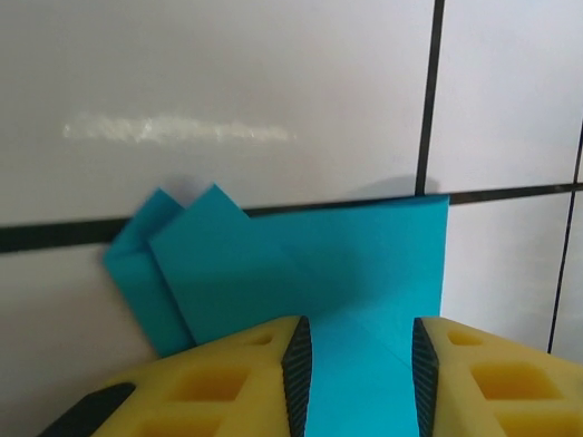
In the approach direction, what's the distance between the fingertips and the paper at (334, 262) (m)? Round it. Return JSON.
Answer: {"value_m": 0.01}
